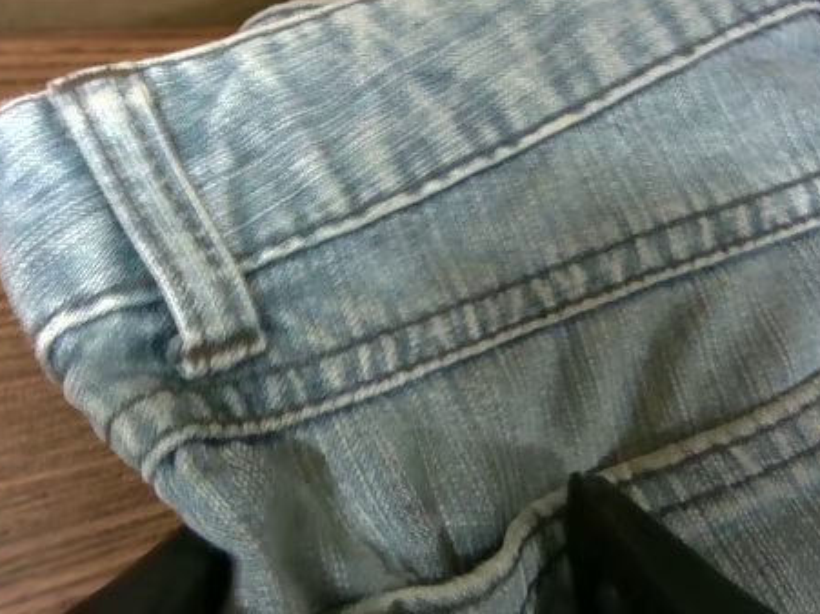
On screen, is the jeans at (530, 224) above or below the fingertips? above
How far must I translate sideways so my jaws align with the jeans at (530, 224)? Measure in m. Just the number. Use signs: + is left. -0.016
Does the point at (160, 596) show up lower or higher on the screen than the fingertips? lower
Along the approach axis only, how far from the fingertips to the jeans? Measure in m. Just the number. 0.019
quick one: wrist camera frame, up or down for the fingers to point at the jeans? up
